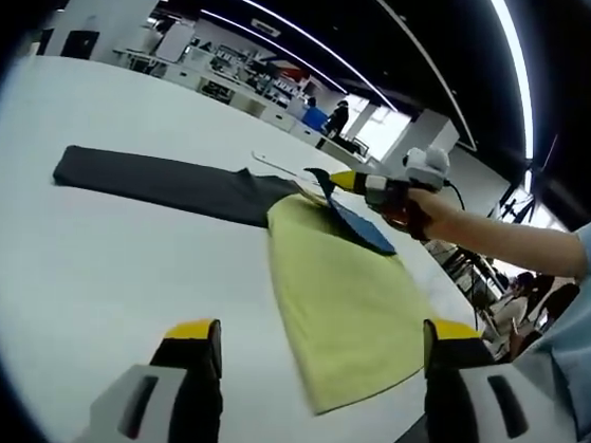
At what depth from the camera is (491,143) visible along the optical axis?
112.53 inches

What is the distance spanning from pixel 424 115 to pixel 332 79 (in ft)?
10.800

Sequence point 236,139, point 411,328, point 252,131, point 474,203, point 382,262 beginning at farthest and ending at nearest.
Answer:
point 474,203 > point 252,131 > point 236,139 > point 382,262 > point 411,328

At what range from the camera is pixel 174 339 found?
0.078m

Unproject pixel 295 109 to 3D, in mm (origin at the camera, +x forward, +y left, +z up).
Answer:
(2730, 32, 1503)

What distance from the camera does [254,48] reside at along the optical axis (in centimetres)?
490.7

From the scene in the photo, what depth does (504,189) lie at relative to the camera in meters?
3.060

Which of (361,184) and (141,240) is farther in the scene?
(361,184)

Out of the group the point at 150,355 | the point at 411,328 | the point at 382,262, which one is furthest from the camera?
the point at 382,262

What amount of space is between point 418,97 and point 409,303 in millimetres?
4994

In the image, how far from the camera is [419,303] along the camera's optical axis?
0.369 metres

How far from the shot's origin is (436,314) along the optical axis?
0.372 metres

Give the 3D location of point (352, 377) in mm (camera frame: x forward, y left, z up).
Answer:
(170, -51, -150)

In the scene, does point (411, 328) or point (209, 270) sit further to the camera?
point (411, 328)

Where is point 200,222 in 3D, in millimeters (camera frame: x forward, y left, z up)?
(241, 110, -1)

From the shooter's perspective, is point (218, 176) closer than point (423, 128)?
Yes

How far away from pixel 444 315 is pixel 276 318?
16.74 inches

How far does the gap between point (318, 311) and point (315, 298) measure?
0.018 m

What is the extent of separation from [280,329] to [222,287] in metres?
0.065

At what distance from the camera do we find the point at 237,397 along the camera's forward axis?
0.114 meters

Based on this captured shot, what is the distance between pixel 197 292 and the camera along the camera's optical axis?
17.0cm

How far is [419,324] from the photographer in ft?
1.015

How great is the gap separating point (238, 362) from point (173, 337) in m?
0.080
